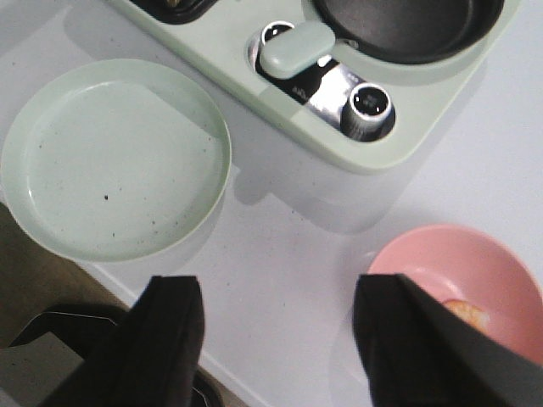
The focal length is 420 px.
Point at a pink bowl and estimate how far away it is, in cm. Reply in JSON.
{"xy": [455, 262], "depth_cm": 33.1}
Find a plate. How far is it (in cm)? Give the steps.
Location: (117, 152)
Edge pixels: (90, 63), (141, 256)
Span in the image = sqrt((141 - 90)**2 + (256 - 63)**2) = 200 px
True span ~ 17.7 cm
Depth = focal length * true span / span in the image = 420 * 17.7 / 200 = 37.2 cm
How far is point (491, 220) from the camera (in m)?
0.37
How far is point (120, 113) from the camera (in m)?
0.38
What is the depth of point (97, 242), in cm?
33.9
